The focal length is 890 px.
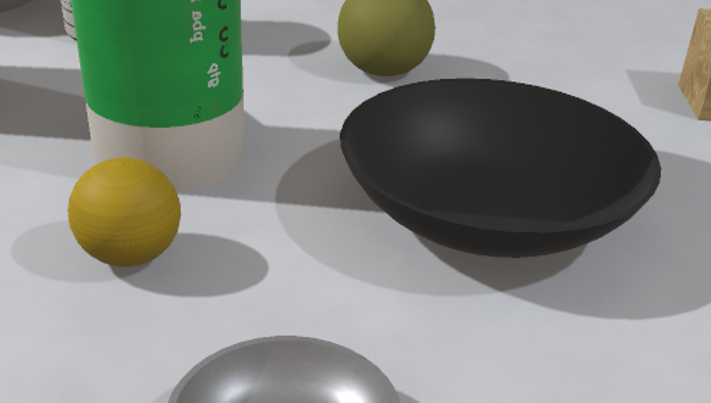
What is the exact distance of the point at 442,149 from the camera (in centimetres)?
53.0

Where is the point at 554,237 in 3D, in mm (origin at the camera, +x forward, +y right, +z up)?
(405, 91, -16)

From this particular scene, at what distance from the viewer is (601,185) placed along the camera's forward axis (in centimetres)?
49.2

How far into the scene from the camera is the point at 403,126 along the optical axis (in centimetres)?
52.4

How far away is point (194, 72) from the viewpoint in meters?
0.465

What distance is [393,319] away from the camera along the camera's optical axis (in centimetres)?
41.0

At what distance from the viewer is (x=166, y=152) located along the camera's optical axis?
483mm

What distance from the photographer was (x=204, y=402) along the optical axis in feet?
1.130

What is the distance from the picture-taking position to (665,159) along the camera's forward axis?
55.5 centimetres

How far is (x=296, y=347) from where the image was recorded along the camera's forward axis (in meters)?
0.364

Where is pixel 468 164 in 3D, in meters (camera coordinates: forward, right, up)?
(0.529, 0.067, 0.022)

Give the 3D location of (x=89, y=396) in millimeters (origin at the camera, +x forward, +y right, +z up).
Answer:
(359, -108, -79)
